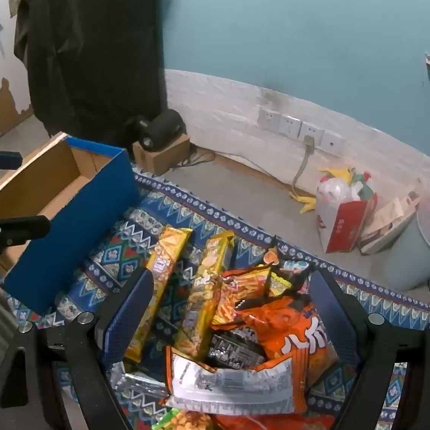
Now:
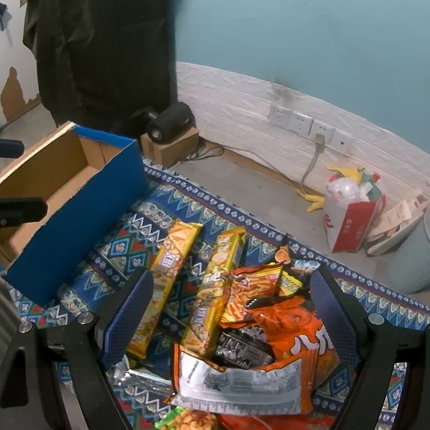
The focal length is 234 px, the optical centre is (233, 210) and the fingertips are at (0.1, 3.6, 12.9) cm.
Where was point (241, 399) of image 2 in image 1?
[233, 399]
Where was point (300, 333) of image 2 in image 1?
[289, 333]
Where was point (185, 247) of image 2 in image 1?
[176, 252]
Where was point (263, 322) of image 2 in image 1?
[252, 323]
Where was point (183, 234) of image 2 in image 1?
[173, 240]
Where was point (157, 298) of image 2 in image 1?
[151, 302]
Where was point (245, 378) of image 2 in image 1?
[236, 378]
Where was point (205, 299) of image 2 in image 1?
[196, 302]
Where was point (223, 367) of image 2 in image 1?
[214, 368]
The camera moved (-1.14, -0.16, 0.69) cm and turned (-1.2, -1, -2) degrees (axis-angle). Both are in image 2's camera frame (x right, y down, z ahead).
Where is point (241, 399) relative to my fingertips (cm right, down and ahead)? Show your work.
Match in image 1: (233, 399)
Lens distortion: too large to triangulate
Estimated depth ≈ 17.4 cm
Right of the camera ≈ 0.8 cm
Down from the camera ≈ 18.5 cm
From the fingertips = (right, down, depth) - fingertips = (0.8, 18.5, 17.4) - (0.1, 3.6, 12.9) = (0.7, 14.9, 4.5) cm
Between the fingers? no
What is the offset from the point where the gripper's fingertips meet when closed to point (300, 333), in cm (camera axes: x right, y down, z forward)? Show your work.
Match in image 1: (289, 333)
Lens distortion: too large to triangulate
Estimated depth ≈ 22.4 cm
Right of the camera ≈ 7.4 cm
Down from the camera ≈ 13.5 cm
From the fingertips = (right, down, depth) - fingertips = (7.4, 13.5, 22.4) - (0.1, 3.6, 12.9) = (7.3, 9.9, 9.5) cm
Between the fingers? no
